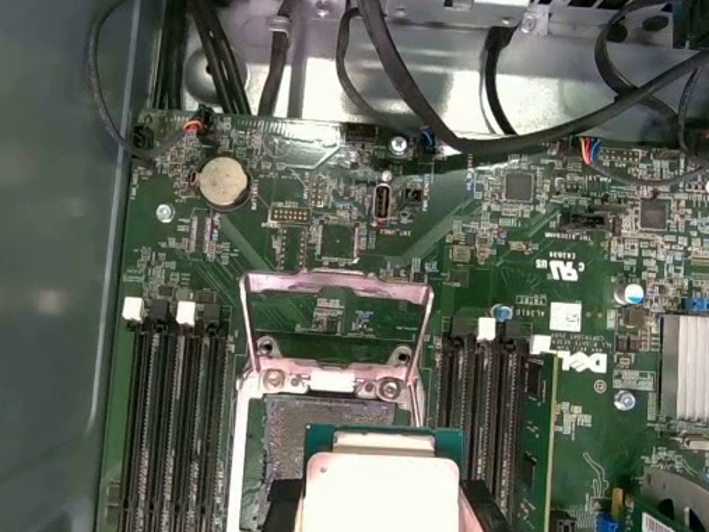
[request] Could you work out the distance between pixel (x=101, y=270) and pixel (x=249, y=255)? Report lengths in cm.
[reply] Approx. 5.8 centimetres
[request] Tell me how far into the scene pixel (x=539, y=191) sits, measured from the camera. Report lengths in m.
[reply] Approx. 0.234 metres
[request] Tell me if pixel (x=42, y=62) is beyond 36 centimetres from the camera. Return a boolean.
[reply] False
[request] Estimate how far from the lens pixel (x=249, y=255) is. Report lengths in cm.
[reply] Approx. 22.9 centimetres
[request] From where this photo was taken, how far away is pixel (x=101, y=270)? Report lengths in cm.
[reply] Approx. 21.5 centimetres
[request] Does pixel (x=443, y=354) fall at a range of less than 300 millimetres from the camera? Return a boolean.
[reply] True
